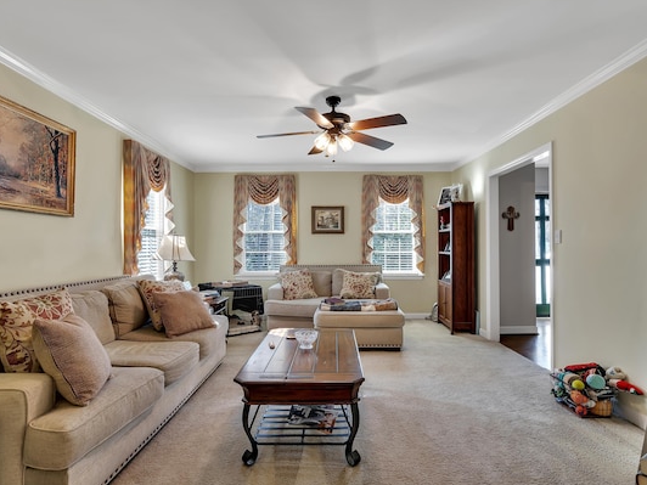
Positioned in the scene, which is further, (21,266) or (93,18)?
(21,266)

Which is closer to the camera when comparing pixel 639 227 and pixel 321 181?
pixel 639 227

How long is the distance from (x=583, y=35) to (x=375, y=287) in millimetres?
3827

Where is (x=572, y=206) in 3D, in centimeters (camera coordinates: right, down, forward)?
(218, -32, 321)

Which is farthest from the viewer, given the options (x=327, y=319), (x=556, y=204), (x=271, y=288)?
(x=271, y=288)

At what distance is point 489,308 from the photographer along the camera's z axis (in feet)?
16.3

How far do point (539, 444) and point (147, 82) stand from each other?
153 inches

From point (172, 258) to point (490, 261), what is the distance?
4075 mm

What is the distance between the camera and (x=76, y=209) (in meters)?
3.42

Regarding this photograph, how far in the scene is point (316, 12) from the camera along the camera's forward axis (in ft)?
6.97

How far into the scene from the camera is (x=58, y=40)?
97.1 inches

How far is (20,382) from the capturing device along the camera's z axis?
1796 mm

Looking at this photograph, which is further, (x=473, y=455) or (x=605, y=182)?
(x=605, y=182)

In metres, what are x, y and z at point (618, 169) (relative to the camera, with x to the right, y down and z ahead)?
(2.16, -0.53, 2.68)

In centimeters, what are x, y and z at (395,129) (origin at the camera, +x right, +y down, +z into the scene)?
(83, -129, 427)

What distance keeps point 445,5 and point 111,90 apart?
9.05 ft

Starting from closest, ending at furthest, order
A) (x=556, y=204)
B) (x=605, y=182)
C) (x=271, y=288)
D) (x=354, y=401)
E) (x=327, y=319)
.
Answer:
(x=354, y=401), (x=605, y=182), (x=556, y=204), (x=327, y=319), (x=271, y=288)

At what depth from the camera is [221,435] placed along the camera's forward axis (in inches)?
99.8

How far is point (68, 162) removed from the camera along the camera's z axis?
10.8ft

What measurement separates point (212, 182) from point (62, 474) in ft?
16.9

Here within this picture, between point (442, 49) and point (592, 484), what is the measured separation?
2.71 m

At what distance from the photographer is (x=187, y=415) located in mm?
2849

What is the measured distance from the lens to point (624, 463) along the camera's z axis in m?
2.13
